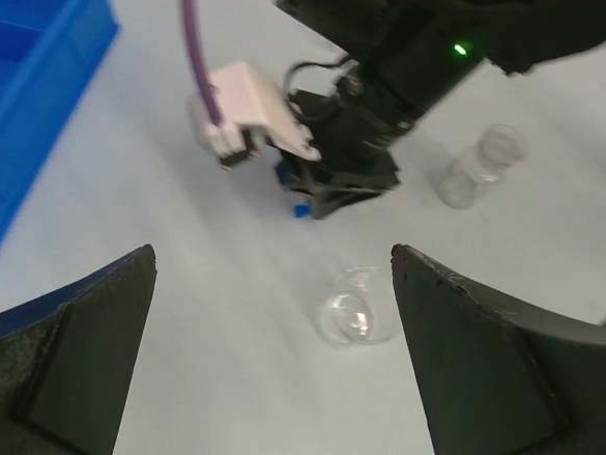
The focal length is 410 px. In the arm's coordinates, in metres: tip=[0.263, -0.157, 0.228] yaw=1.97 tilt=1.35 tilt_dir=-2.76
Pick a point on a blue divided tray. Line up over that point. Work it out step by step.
Blue divided tray: at (31, 84)
Spot straight below the gripper: (266, 345)
Error right in the image ≈ -0.208 m
Error up in the image ≈ 0.206 m
Image right, in the arm's axes = (cos(yaw), sin(yaw)) = (cos(1.97), sin(1.97)) = (-0.389, 0.921)
Image up, in the arm's axes = (-sin(yaw), cos(yaw)) = (-0.921, -0.389)
Move = error right · image right + error up · image up = -0.208 · (-0.389, 0.921) + 0.206 · (-0.921, -0.389) = (-0.109, -0.272) m
Goal = tip + move = (0.263, -0.157) + (-0.109, -0.272) = (0.154, -0.429) m
Length of the move = √((-0.109)² + (-0.272)²) = 0.293 m
Lined up before the move (within 0.02 m)? 0.293 ≥ 0.02, so no
